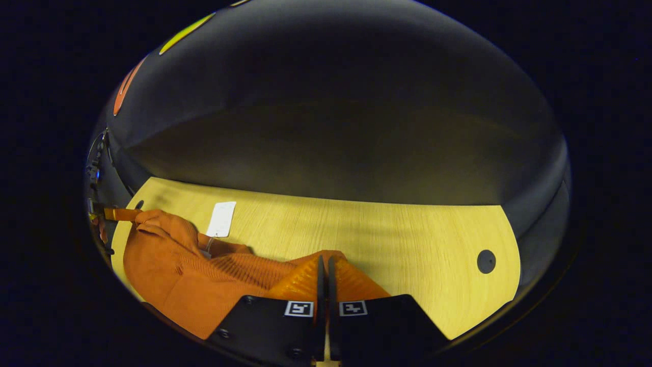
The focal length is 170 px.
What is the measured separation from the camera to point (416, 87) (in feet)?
0.30

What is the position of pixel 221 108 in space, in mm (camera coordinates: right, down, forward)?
(-110, -93, 125)

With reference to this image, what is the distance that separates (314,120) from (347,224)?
0.17 m

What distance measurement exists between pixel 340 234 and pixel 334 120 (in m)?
0.17

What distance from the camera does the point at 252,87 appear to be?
0.11 meters

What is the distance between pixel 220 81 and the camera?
0.311 ft

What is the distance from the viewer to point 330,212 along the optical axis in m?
0.26

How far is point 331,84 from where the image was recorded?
0.337 feet

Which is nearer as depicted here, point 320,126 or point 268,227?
point 320,126

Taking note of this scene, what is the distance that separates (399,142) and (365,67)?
3.53 inches

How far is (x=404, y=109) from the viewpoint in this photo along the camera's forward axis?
113 mm

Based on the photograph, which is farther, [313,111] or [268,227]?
[268,227]

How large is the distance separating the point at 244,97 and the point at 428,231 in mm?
310

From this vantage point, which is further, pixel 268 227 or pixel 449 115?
pixel 268 227

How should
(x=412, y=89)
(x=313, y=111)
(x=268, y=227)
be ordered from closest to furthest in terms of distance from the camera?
(x=412, y=89)
(x=313, y=111)
(x=268, y=227)

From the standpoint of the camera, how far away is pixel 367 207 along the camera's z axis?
0.26 meters

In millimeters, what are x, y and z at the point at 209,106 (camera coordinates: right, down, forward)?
(-127, -99, 120)

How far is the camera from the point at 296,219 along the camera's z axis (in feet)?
0.81

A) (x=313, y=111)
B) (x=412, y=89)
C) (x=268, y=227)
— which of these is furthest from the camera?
(x=268, y=227)

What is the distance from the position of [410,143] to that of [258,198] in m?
0.26

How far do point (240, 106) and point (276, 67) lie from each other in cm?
5.9

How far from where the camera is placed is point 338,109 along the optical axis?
124 mm

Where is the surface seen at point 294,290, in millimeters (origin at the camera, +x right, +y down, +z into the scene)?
(-21, 76, 84)
